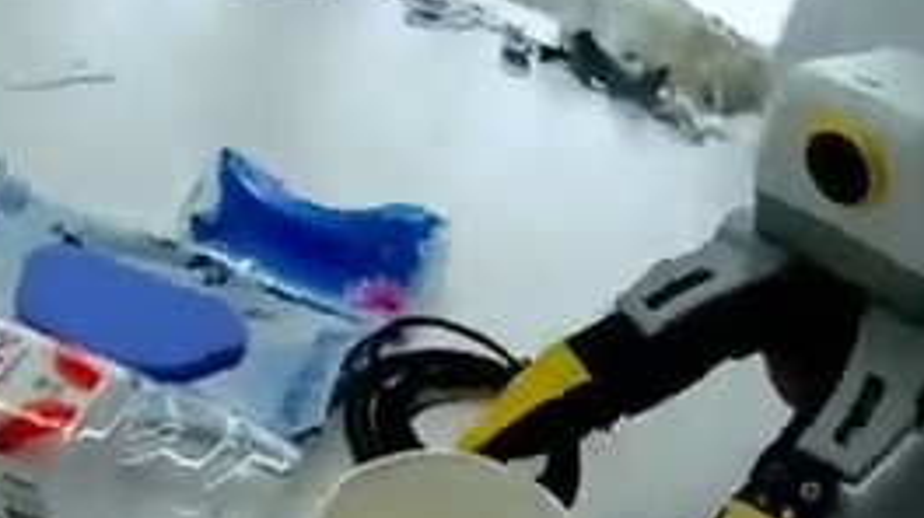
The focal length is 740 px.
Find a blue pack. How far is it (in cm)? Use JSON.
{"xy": [309, 215], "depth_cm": 40.0}
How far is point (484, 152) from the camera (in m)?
0.675
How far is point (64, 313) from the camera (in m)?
0.284
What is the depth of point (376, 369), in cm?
32.9
